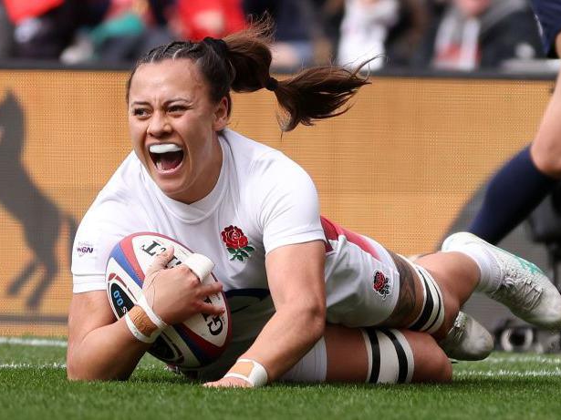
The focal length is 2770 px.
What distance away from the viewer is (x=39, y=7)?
18589 millimetres

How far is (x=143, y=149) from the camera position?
298 inches

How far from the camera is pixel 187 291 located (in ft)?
23.4

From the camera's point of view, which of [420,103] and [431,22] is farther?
[431,22]

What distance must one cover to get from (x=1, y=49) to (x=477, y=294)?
524 centimetres

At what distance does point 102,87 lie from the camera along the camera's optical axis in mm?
14325

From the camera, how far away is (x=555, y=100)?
10277 millimetres

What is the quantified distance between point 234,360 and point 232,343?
5 centimetres

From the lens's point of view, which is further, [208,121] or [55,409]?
[208,121]

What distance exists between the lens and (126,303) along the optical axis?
7499 millimetres

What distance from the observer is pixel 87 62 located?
47.1 feet

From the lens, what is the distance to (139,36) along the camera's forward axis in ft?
62.8

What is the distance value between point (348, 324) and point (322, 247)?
3.10ft

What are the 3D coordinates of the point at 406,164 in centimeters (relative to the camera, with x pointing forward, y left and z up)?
(1412, -64, 23)

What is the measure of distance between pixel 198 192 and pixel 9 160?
6.49m

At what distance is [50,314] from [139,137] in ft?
21.2

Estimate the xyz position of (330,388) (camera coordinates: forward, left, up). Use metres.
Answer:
(7.50, -0.14, -0.48)

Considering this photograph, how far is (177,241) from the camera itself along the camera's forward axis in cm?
767

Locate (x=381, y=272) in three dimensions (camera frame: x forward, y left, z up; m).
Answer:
(8.17, -0.30, -0.19)

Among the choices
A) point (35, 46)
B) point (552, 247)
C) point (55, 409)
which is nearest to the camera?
point (55, 409)

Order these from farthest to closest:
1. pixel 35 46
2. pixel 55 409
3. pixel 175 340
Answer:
1. pixel 35 46
2. pixel 175 340
3. pixel 55 409

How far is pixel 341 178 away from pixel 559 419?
7837 mm

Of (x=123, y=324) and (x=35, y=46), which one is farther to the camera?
(x=35, y=46)
